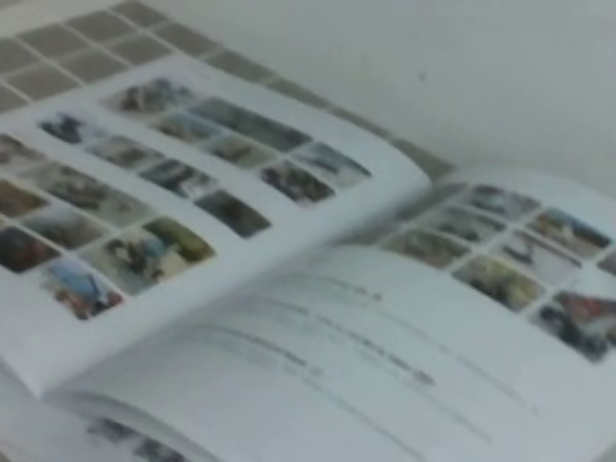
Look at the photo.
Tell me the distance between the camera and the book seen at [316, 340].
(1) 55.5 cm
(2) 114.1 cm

(1)

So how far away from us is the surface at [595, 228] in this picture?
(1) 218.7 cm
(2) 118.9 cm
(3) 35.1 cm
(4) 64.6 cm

(4)

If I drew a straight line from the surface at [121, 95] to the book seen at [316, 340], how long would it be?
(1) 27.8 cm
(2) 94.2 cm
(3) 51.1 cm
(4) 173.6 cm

(1)

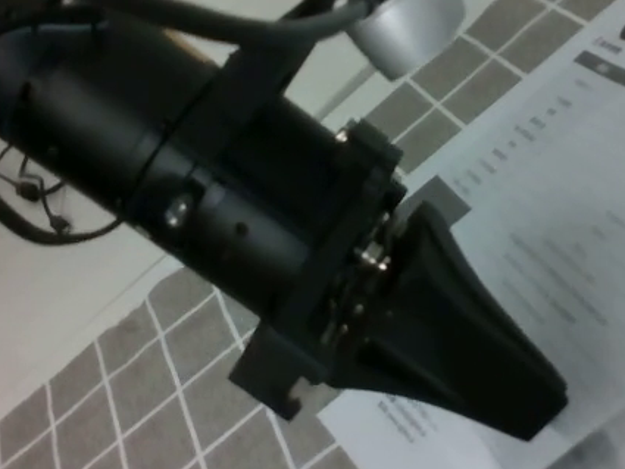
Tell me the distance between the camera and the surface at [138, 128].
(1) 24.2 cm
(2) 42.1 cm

(1)

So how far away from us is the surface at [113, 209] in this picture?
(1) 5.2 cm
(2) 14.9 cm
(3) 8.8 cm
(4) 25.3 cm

(4)

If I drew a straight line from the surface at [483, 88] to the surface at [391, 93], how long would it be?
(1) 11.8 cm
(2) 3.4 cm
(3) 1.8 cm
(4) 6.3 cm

(4)

